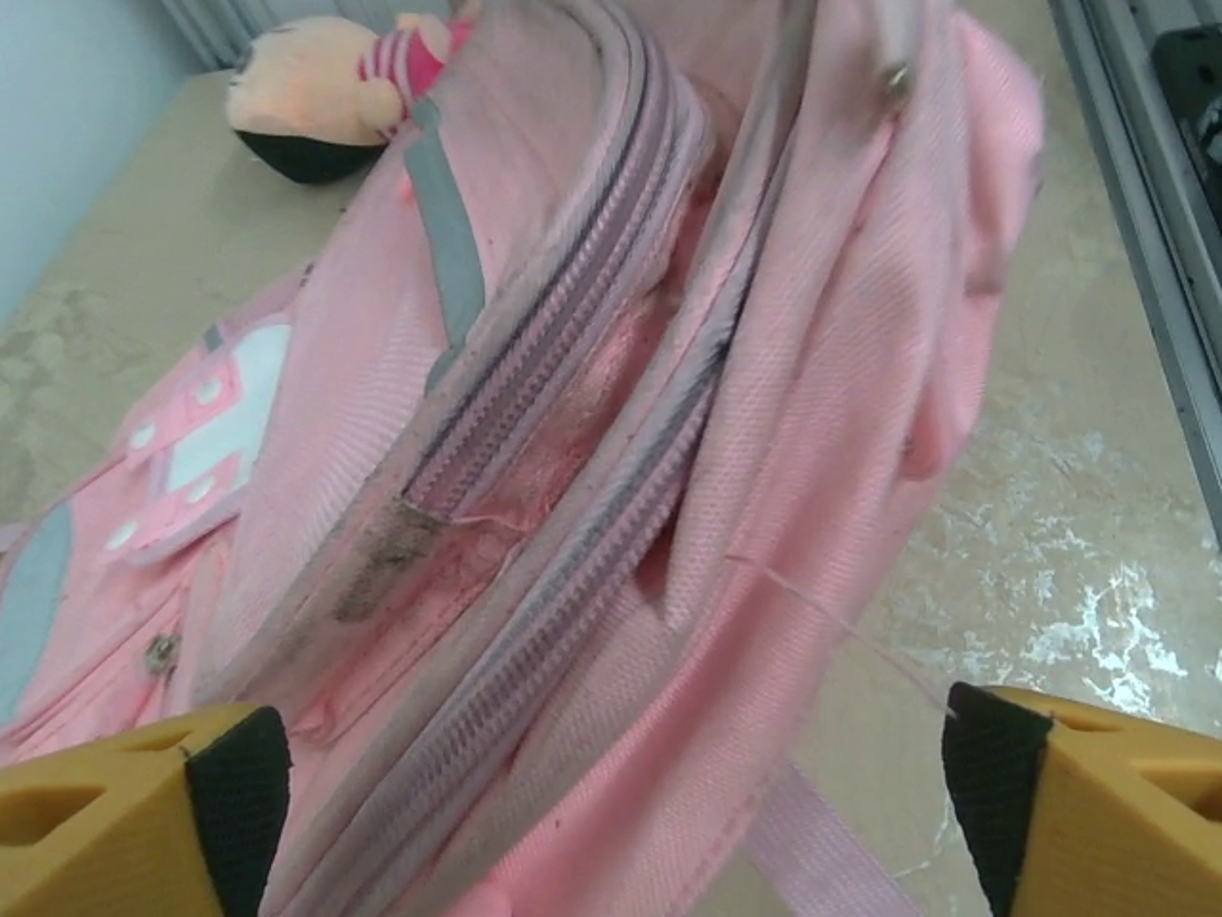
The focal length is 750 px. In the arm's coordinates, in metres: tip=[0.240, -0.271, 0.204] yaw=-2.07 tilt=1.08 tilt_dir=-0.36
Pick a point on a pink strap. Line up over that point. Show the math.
Pink strap: pixel (821, 870)
Going straight down, the gripper lands at: (747, 875)
Error right in the image ≈ 0.025 m
Error up in the image ≈ 0.001 m
Image right, in the arm's axes = (cos(yaw), sin(yaw)) = (cos(-2.07), sin(-2.07)) = (-0.479, -0.878)
Image up, in the arm's axes = (-sin(yaw), cos(yaw)) = (0.878, -0.479)
Move = error right × image right + error up × image up = 0.025 × (-0.479, -0.878) + 0.001 × (0.878, -0.479) = (-0.011, -0.022) m
New position = tip + move = (0.240, -0.271) + (-0.011, -0.022) = (0.229, -0.293) m
Length of the move = √((-0.011)² + (-0.022)²) = 0.025 m
Lined up before the move (within 0.02 m)? 0.025 ≥ 0.02, so no
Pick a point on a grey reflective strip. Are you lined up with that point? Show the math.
Grey reflective strip: pixel (31, 593)
Going straight down, the gripper lands at: (747, 875)
Error right in the image ≈ -0.266 m
Error up in the image ≈ 0.094 m
Image right, in the arm's axes = (cos(yaw), sin(yaw)) = (cos(-2.07), sin(-2.07)) = (-0.479, -0.878)
Image up, in the arm's axes = (-sin(yaw), cos(yaw)) = (0.878, -0.479)
Move = error right × image right + error up × image up = -0.266 × (-0.479, -0.878) + 0.094 × (0.878, -0.479) = (0.210, 0.189) m
New position = tip + move = (0.240, -0.271) + (0.210, 0.189) = (0.450, -0.082) m
Length of the move = √(0.210² + 0.189²) = 0.283 m
Lined up (within 0.02 m)? 0.283 ≥ 0.02, so no
